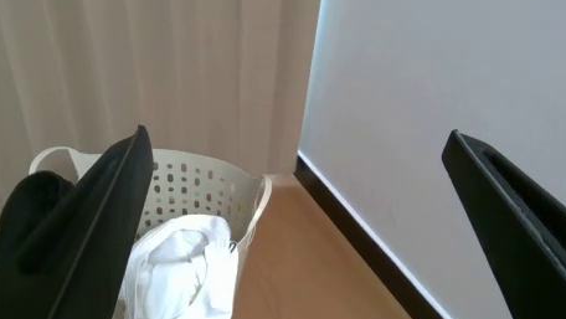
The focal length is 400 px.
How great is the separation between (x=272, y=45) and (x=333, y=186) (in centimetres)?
46.9

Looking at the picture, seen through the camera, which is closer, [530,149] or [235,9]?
[530,149]

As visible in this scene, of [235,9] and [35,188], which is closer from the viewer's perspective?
[35,188]

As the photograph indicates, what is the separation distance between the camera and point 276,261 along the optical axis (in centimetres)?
114.3

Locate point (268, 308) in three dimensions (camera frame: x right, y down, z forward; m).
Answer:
(-0.036, 0.376, 1.014)

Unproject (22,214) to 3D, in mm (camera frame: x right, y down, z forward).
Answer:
(-441, 93, 666)

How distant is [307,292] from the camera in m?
1.067

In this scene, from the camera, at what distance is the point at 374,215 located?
111.8 cm

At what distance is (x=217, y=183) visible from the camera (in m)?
0.973

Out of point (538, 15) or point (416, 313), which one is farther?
point (416, 313)

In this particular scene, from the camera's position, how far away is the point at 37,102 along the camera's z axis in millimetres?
945

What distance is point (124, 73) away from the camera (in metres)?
1.000

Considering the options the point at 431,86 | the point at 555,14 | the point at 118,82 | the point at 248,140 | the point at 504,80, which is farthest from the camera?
the point at 248,140

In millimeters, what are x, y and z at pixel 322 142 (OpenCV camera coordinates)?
(123, -54, 1282)

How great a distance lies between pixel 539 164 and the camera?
0.689m

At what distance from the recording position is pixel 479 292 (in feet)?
2.774

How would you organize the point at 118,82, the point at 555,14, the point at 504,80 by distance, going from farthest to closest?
the point at 118,82 → the point at 504,80 → the point at 555,14

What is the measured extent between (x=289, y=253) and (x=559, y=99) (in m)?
0.765

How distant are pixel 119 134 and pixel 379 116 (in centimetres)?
67.5

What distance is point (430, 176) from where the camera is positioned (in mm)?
910

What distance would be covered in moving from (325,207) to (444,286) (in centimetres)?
48.0

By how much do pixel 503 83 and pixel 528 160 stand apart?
14.1 centimetres

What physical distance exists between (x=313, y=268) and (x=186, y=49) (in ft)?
2.255
